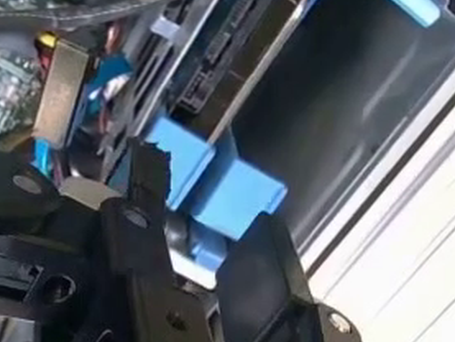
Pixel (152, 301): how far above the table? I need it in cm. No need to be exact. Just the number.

27

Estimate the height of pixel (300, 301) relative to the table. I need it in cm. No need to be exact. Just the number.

24

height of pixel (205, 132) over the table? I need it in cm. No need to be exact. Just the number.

15

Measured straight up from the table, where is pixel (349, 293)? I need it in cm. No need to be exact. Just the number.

0

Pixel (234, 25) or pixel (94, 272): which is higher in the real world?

pixel (94, 272)

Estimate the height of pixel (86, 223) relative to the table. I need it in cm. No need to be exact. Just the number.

24

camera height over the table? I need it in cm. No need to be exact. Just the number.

34

